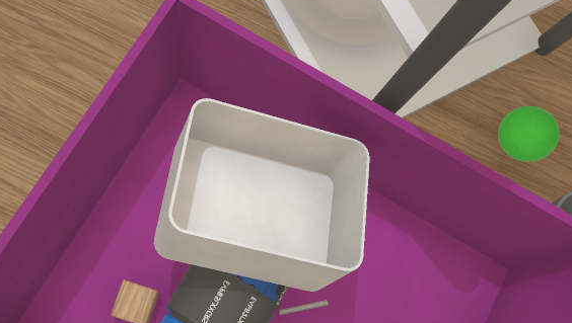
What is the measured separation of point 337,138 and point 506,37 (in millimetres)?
301

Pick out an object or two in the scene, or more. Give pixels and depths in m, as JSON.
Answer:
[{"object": "ball", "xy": [528, 134], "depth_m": 0.623}, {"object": "block", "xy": [135, 303], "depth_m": 0.546}, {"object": "bin", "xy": [264, 197], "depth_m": 0.531}]

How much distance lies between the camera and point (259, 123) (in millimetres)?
493

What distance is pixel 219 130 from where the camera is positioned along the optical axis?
1.677 ft

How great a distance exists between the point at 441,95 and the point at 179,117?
0.28 metres

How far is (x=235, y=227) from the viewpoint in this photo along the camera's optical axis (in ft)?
1.68

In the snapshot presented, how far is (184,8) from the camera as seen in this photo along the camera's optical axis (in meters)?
0.48

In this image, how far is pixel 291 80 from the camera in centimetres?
50.1

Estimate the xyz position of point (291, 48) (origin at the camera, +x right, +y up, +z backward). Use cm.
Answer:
(0.6, 12.0, -65.6)

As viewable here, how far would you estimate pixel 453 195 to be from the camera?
21.36 inches

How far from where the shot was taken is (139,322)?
54.2cm

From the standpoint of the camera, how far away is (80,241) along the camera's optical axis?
0.58 metres

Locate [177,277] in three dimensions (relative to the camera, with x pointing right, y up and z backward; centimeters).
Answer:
(-10.3, -11.1, -58.8)
